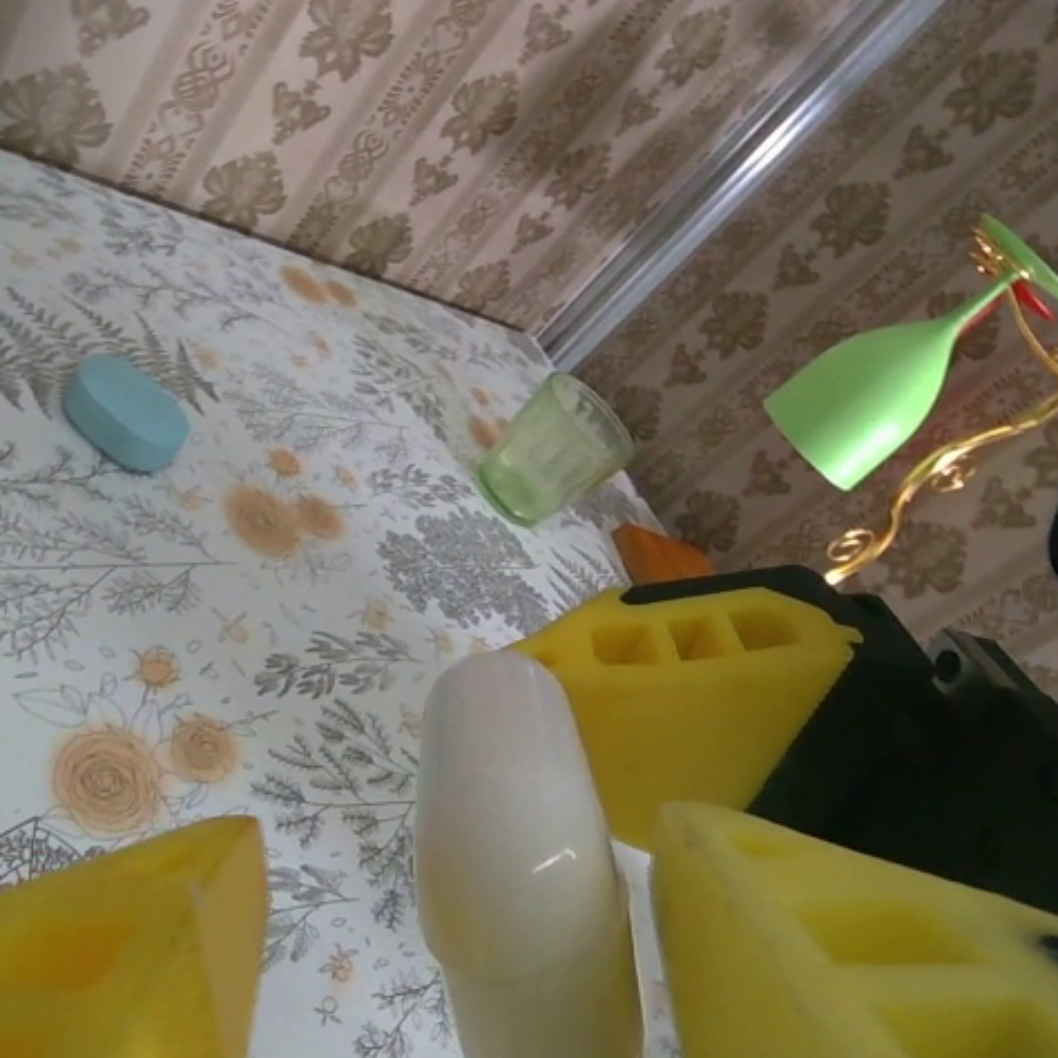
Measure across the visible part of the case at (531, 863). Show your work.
Real size ≈ 2.1 cm
Endpoints: (416, 876), (611, 854)
Size in pixels = sqrt((611 - 416)^2 + (876 - 854)^2) = 196 px
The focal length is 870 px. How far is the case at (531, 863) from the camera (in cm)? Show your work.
Depth = focal length * real size / size in pixels = 870 * 2.1 / 196 = 9.3 cm
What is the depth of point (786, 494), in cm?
80.9
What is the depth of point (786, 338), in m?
0.815
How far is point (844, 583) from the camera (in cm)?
77.0
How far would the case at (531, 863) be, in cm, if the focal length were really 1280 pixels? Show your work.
Depth = focal length * real size / size in pixels = 1280 * 2.1 / 196 = 13.7 cm
